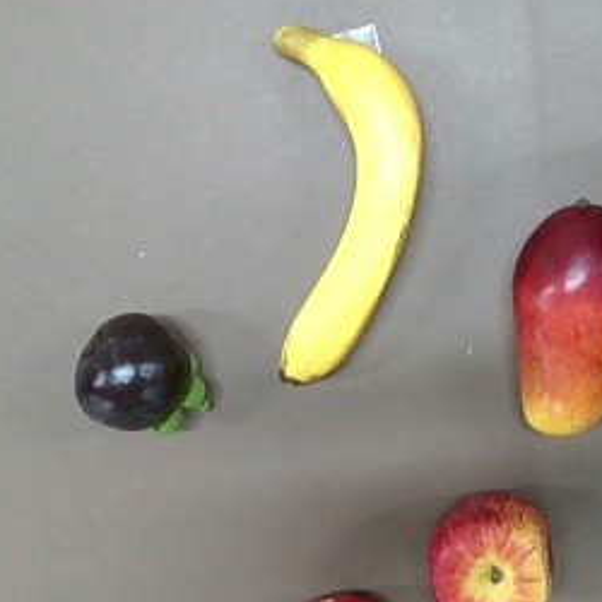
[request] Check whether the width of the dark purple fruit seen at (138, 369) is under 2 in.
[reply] No.
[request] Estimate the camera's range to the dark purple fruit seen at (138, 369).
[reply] 18.7 in.
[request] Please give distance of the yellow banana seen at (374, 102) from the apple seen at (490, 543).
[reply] 9.1 in.
